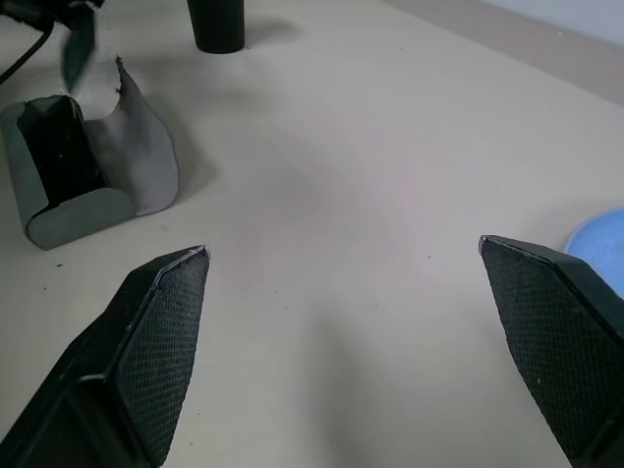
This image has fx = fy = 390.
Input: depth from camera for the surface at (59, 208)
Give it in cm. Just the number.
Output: 21.4
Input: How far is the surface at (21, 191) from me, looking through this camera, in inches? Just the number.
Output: 8.9
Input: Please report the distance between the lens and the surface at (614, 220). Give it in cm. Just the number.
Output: 21.5
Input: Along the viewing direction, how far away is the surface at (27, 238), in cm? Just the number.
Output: 22.8
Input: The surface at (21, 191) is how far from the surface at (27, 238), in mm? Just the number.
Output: 28
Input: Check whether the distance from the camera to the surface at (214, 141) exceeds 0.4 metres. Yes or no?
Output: No
